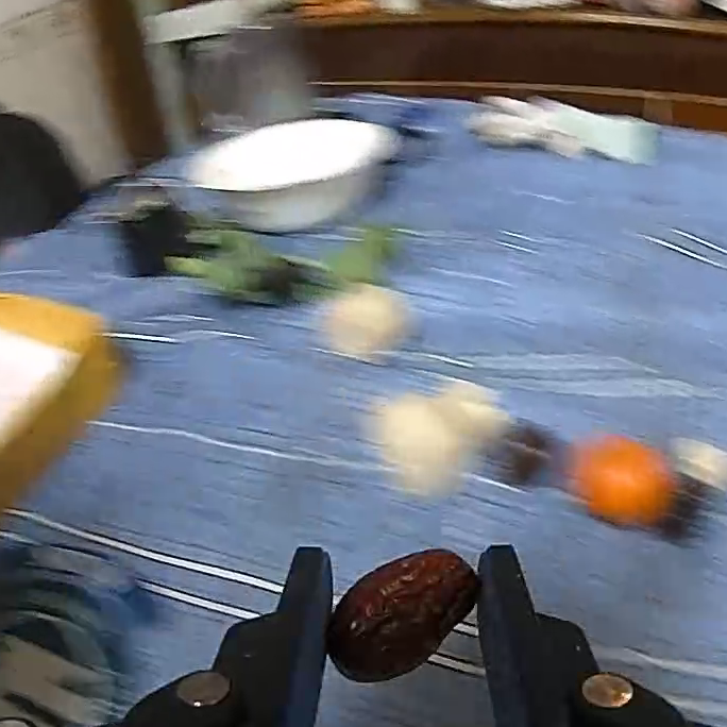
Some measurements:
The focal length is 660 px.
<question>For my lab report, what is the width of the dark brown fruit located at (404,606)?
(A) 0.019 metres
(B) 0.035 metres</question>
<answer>(A)</answer>
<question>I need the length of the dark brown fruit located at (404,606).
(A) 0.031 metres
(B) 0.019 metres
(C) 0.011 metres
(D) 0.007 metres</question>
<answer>(A)</answer>
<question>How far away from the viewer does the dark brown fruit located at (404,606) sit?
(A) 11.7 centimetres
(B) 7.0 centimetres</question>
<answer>(A)</answer>
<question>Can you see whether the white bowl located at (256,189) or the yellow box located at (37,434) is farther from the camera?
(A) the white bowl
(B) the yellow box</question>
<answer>(A)</answer>
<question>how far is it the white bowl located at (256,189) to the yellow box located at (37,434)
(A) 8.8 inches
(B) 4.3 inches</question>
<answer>(A)</answer>
